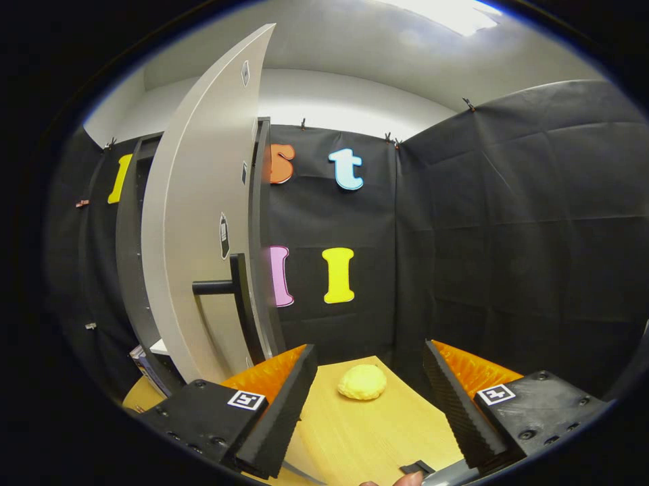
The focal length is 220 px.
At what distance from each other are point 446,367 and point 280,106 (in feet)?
4.39

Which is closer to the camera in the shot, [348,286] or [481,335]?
[481,335]

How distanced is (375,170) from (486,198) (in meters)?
0.60

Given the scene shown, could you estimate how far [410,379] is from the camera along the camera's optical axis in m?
0.85

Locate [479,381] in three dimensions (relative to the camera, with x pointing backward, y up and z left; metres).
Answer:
(-0.062, -0.075, -0.068)

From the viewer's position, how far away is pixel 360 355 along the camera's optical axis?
0.94 metres

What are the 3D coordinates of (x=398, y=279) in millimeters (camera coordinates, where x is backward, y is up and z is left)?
(-985, -203, -352)

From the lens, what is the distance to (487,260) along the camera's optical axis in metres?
0.53

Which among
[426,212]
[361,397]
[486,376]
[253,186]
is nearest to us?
[486,376]

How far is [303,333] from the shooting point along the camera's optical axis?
2.880 ft

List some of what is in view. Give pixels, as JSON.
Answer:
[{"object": "open cabinet door", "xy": [202, 223]}]

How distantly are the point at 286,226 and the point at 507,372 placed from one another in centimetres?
87.2

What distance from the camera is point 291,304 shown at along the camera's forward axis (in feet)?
2.86

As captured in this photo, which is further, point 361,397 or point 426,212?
point 426,212

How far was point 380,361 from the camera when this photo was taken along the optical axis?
0.71m

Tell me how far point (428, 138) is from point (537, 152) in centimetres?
52.8

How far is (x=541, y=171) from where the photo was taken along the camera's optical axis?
317mm

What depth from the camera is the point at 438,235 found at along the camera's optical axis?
760 mm
